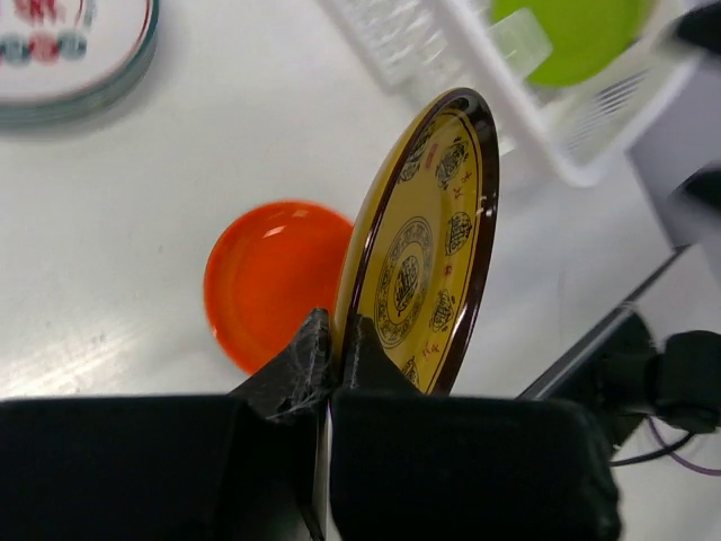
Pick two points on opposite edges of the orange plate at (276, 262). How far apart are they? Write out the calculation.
Physical size ≈ 13.6 cm
Edges: (211, 324), (342, 217)
Size in the image = √((342 - 211)² + (324 - 217)²) = 169 px
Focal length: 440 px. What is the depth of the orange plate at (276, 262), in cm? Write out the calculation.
Distance = focal length × physical size / size in the image = 440 × 13.6 / 169 = 35.4 cm
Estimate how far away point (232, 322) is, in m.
0.332
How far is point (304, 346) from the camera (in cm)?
11.0
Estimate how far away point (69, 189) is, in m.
0.311
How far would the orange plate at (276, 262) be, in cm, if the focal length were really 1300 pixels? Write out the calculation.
Distance = focal length × physical size / size in the image = 1300 × 13.6 / 169 = 104.6 cm
